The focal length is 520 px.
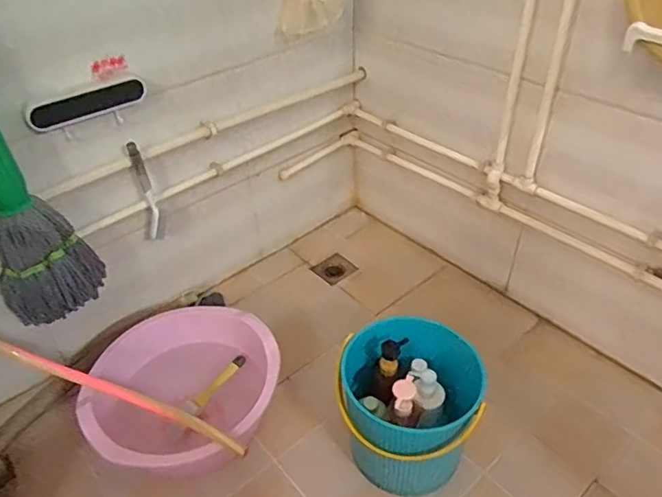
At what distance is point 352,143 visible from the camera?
5.235 feet

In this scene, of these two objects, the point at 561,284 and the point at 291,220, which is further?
the point at 291,220

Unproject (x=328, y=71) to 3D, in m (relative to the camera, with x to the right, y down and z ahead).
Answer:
(-0.006, -0.480, 1.405)

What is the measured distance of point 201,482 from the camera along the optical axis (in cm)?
108.7

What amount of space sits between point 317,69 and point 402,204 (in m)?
0.510

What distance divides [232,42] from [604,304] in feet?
3.626

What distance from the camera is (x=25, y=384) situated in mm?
1174

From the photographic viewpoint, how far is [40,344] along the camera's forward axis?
120.6cm

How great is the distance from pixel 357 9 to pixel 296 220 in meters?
0.622

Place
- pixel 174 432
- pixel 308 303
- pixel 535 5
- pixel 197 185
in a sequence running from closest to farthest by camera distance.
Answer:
pixel 535 5 < pixel 174 432 < pixel 197 185 < pixel 308 303

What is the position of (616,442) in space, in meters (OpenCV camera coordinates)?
(0.599, 0.407, 1.106)

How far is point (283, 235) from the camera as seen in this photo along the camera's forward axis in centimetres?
161.0

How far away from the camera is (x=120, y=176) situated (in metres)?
1.100

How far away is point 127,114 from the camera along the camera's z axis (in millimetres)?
1058

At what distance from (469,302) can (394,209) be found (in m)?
0.409

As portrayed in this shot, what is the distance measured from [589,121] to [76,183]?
1.048 metres

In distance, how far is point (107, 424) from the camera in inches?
39.88

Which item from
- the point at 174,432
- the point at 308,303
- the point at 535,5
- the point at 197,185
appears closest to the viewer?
the point at 535,5

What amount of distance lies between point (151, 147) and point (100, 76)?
0.577 feet

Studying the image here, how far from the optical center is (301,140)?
146.2 centimetres

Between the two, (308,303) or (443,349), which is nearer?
(443,349)

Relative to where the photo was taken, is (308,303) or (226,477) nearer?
(226,477)

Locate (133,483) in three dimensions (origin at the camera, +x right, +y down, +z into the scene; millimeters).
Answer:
(-427, 507, 1109)
